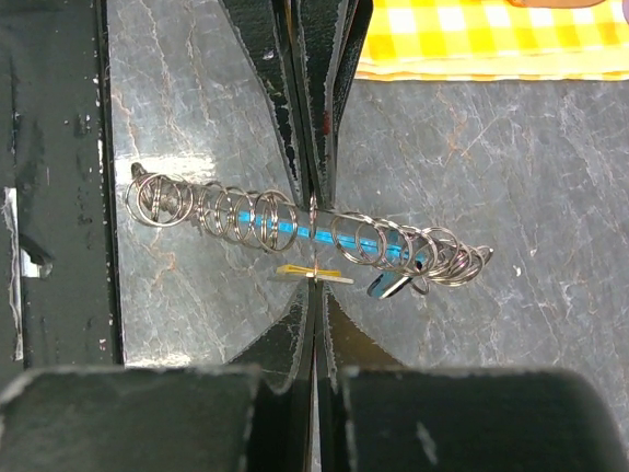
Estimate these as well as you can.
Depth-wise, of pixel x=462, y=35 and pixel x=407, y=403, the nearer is pixel x=407, y=403.
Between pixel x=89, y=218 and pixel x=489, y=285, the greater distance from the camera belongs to pixel x=489, y=285.
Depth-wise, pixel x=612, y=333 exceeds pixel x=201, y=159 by 2.4 in.
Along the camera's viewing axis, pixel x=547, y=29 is 16.9 in out.
